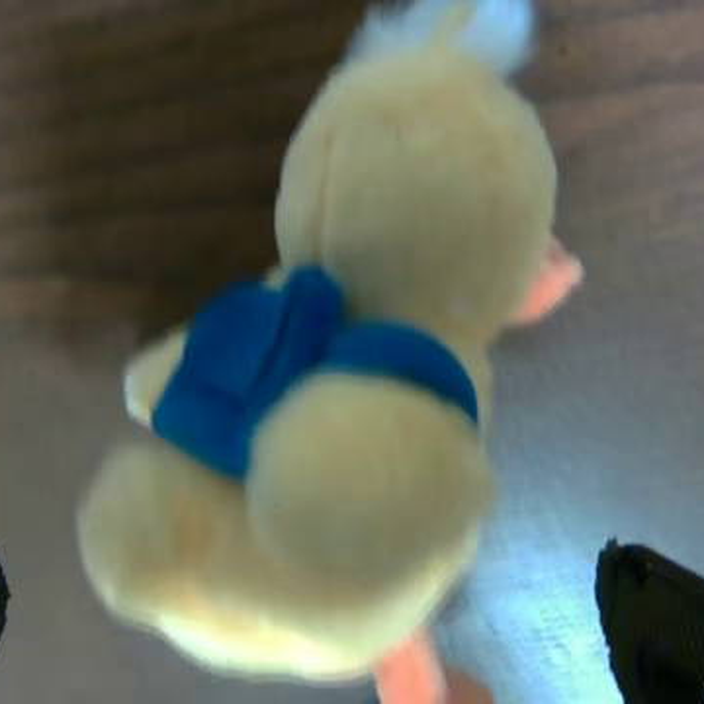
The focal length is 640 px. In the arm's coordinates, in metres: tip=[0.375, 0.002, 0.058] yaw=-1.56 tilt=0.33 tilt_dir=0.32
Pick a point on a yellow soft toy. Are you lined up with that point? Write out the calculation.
Yellow soft toy: pixel (278, 527)
Spot straight below the gripper: (289, 575)
Error right in the image ≈ 0.000 m
Error up in the image ≈ 0.014 m
Image right, in the arm's axes = (cos(yaw), sin(yaw)) = (cos(-1.56), sin(-1.56)) = (0.011, -1.000)
Image up, in the arm's axes = (-sin(yaw), cos(yaw)) = (1.000, 0.011)
Move = error right · image right + error up · image up = 0.000 · (0.011, -1.000) + 0.014 · (1.000, 0.011) = (0.014, 0.000) m
Target = tip + move = (0.375, 0.002) + (0.014, 0.000) = (0.389, 0.002) m
Distance to move = √(0.014² + 0.000²) = 0.014 m
Lined up (within 0.02 m)? 0.014 < 0.02, so yes
